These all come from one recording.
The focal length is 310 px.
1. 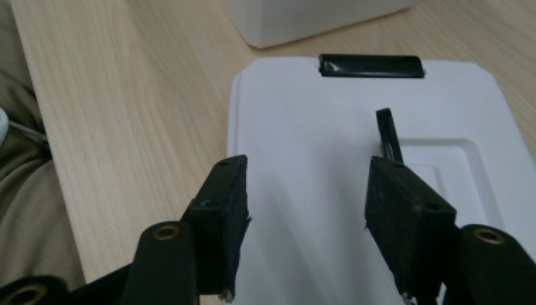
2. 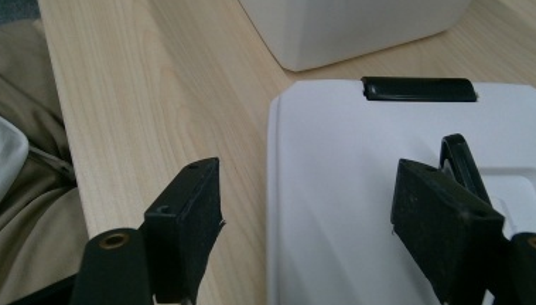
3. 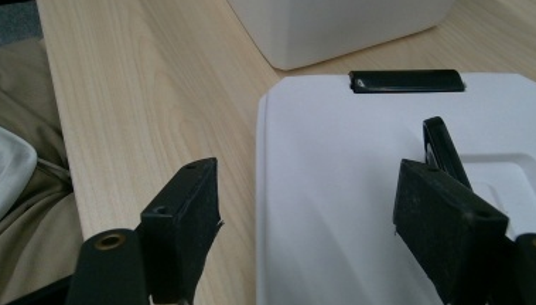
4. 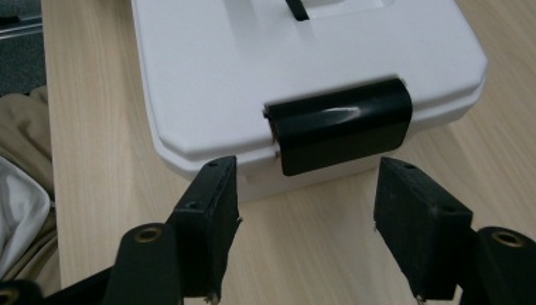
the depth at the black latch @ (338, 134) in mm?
The depth is 143 millimetres.
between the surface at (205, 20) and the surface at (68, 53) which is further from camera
The surface at (68, 53), it's more distant.
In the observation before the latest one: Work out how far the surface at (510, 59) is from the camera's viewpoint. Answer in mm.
Approximately 235 millimetres.
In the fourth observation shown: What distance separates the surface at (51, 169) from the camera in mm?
I'd say 387 millimetres.
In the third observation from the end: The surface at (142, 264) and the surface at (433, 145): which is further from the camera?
Probably the surface at (433, 145).
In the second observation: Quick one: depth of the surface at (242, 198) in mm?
That's 171 millimetres.
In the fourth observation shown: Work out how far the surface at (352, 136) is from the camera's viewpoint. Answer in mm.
It's 146 millimetres away.
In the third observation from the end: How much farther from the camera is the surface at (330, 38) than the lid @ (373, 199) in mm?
50 millimetres farther.
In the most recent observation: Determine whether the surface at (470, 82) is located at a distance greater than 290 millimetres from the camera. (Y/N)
N
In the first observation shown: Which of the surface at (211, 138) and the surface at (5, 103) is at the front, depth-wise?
Going with the surface at (211, 138).
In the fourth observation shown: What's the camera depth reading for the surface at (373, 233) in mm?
264 millimetres or so.
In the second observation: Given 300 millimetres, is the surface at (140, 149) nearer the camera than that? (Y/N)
Y
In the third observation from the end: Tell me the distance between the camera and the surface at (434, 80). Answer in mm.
I'd estimate 180 millimetres.
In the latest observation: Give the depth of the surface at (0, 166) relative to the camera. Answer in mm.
Maybe 365 millimetres.
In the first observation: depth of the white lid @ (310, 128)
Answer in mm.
172 millimetres from the camera.
